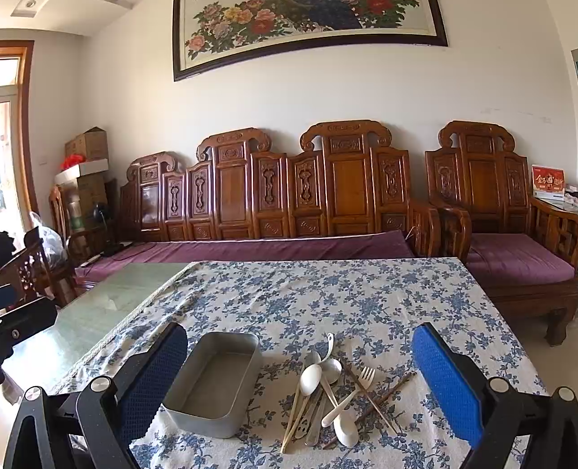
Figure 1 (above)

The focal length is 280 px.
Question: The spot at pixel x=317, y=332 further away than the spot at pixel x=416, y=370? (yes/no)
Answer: Yes

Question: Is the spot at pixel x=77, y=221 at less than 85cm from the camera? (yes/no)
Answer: No

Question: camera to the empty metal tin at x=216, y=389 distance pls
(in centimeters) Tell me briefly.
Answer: About 42.6cm.

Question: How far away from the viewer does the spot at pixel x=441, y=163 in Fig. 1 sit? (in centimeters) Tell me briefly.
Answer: That's 136.4cm.

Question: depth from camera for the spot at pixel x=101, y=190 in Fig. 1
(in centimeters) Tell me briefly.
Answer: Approximately 186.5cm.

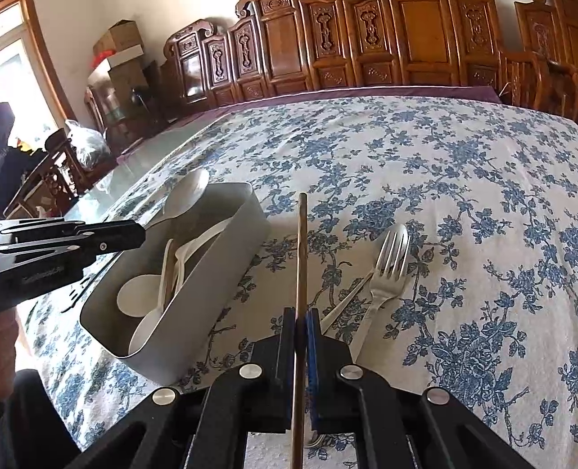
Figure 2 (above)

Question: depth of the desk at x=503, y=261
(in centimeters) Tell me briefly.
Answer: Roughly 18.6cm.

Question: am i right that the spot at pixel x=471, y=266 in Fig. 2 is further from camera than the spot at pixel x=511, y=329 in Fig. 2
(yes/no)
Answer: Yes

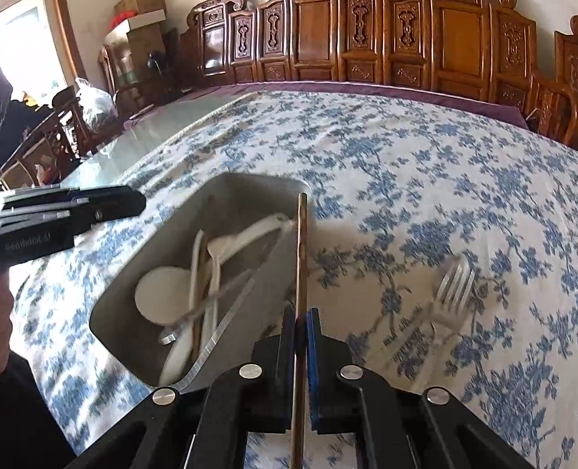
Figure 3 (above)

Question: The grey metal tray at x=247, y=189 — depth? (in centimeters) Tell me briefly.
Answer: Approximately 29.0cm.

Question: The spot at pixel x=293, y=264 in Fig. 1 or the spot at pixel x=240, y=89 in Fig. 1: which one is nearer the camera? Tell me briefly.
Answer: The spot at pixel x=293, y=264 in Fig. 1, by the look of it.

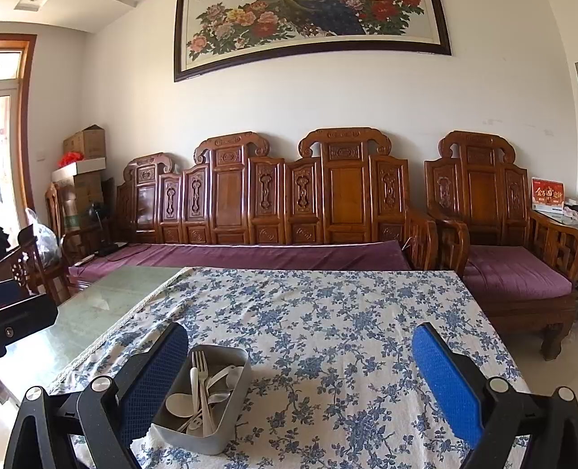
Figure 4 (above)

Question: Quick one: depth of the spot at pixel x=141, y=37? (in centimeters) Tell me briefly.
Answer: It's about 160.1cm away.

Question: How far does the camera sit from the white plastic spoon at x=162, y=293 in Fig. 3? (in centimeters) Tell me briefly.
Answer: The depth is 21.7cm.

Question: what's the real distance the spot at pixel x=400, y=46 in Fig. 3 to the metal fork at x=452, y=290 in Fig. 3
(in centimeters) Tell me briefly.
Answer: approx 121.5cm

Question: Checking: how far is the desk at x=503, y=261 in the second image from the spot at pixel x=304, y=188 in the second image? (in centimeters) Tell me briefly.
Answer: ~24.3cm

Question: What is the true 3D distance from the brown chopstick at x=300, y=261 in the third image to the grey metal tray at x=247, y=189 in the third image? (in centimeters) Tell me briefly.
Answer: Around 16.4cm, point to point.

